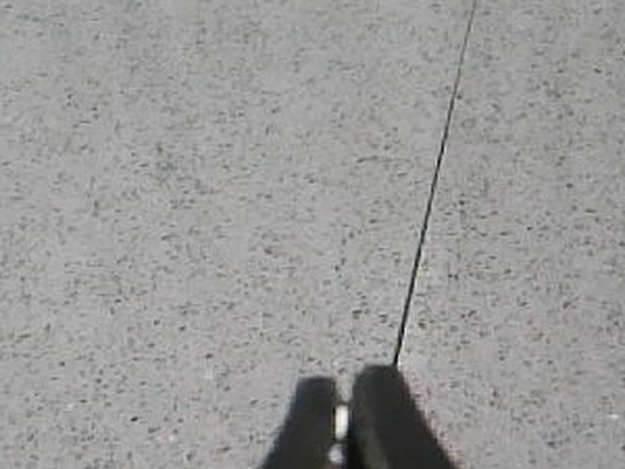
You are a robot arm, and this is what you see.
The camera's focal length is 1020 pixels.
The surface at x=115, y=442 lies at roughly 34 centimetres from the camera.
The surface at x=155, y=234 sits 40 centimetres from the camera.
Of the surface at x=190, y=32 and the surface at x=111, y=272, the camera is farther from the surface at x=190, y=32.
